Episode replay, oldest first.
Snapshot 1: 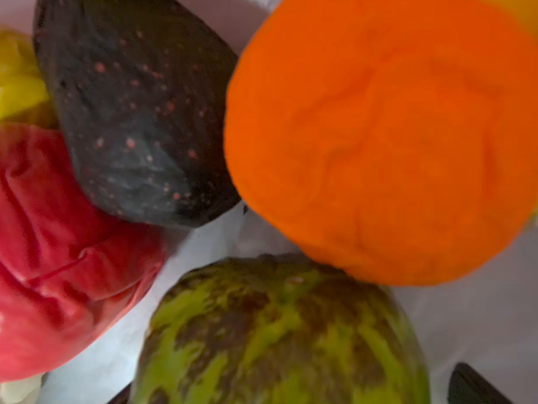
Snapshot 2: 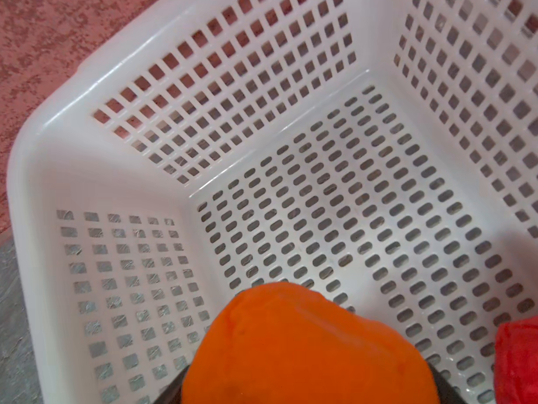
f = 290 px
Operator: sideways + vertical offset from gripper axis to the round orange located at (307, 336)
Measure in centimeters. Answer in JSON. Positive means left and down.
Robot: {"left_cm": 0, "down_cm": -3}
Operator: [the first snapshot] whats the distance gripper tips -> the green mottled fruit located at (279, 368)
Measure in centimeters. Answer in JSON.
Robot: {"result_cm": 4}
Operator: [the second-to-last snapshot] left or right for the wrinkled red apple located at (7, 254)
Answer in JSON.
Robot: {"result": "left"}
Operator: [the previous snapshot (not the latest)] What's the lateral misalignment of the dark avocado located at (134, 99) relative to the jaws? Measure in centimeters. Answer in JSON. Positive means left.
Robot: {"left_cm": 4}
